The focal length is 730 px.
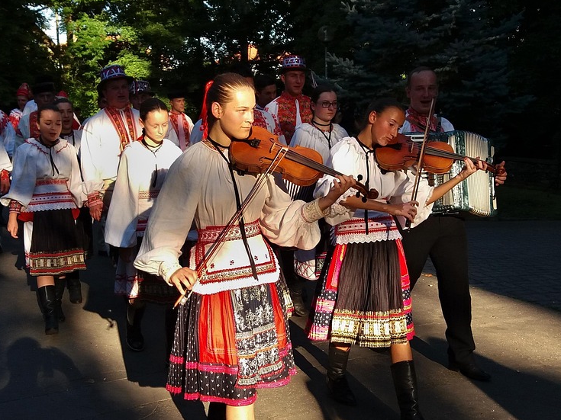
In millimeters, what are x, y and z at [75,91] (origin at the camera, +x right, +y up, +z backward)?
(-8707, 5070, -30441)

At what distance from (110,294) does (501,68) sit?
8.77 m

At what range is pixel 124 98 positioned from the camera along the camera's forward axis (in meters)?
6.87

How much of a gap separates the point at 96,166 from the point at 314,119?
206 cm

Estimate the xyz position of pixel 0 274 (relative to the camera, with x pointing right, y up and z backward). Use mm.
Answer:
(-3368, -771, -8544)

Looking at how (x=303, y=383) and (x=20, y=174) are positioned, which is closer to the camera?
(x=303, y=383)

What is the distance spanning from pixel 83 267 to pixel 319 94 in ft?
8.71

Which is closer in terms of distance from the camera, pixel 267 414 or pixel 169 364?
pixel 169 364

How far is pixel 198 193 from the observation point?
3314 mm

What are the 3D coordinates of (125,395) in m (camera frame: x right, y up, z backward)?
(-1.05, -1.26, -4.86)

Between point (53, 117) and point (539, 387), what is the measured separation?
447 cm

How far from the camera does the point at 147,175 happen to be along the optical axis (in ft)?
18.9

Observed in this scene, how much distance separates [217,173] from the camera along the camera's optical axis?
3.33 meters

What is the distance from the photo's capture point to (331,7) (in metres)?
18.1

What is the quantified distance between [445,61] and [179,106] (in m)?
5.56

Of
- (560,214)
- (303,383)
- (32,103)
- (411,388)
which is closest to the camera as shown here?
(411,388)

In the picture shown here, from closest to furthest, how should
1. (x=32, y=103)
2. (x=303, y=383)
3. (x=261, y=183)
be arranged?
1. (x=261, y=183)
2. (x=303, y=383)
3. (x=32, y=103)

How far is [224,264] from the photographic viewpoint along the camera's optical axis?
339 centimetres

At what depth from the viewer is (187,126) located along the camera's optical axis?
28.5 feet

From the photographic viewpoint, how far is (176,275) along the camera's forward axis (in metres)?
3.13

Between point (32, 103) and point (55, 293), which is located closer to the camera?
point (55, 293)

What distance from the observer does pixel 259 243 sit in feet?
11.4

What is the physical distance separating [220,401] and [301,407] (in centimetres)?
141
